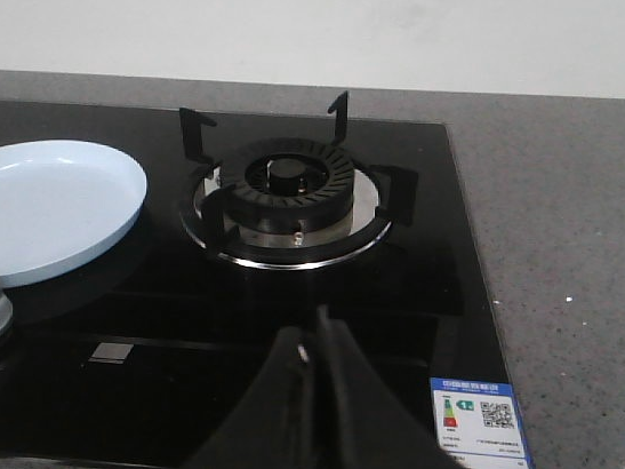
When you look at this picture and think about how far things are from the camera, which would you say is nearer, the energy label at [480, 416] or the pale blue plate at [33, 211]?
the energy label

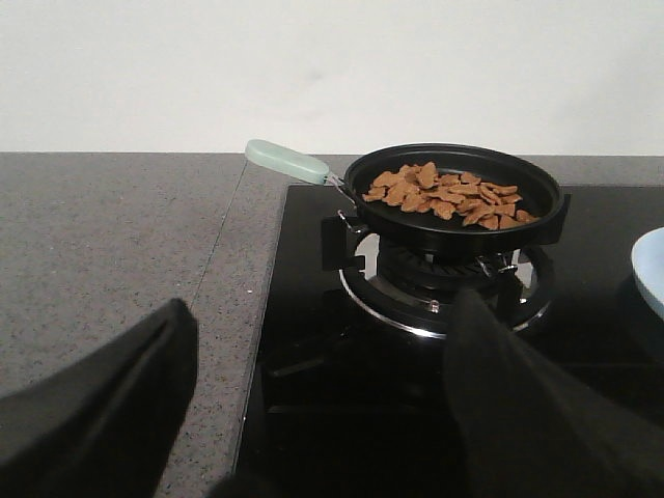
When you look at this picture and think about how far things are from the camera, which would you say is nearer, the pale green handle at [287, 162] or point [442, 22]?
the pale green handle at [287, 162]

